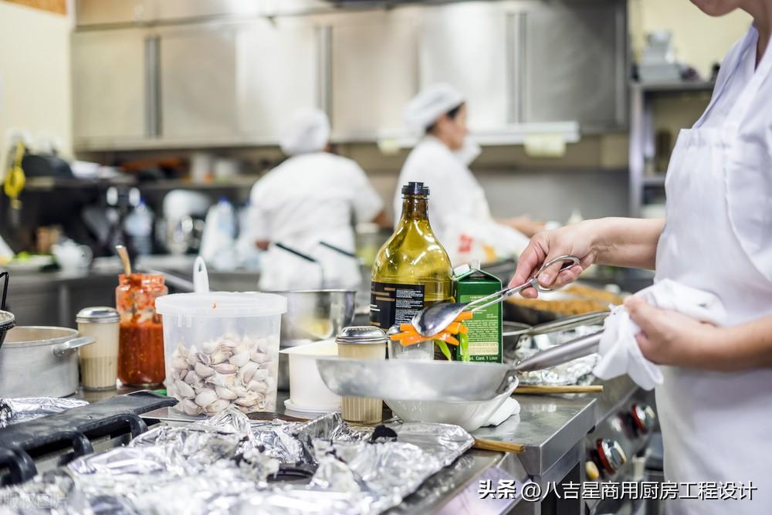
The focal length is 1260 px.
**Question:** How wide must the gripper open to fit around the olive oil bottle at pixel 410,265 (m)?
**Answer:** 0.1

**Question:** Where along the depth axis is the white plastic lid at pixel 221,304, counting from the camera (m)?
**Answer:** 1.8

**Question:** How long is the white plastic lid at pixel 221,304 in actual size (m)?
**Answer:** 0.2

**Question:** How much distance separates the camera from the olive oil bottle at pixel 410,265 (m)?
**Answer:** 1.8

